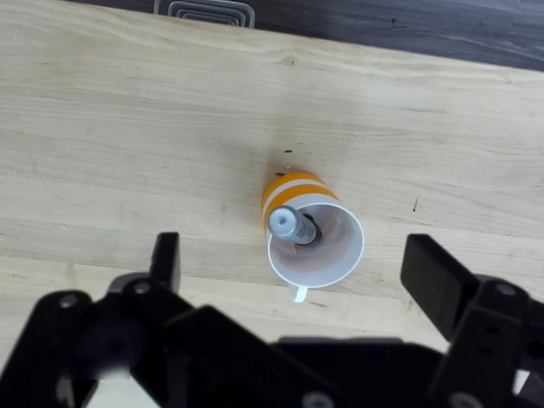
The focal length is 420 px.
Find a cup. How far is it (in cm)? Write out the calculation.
Position in the image: (326, 266)
Opposite edges: (272, 180), (339, 280)
Span in pixels = sqrt((339 - 272)^2 + (280 - 180)^2) = 120 px
True span: about 10.3 cm
Distance from the camera = focal length * true span / span in pixels = 420 * 10.3 / 120 = 36.0 cm
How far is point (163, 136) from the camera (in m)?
0.363
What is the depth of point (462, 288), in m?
0.125
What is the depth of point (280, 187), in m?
0.351
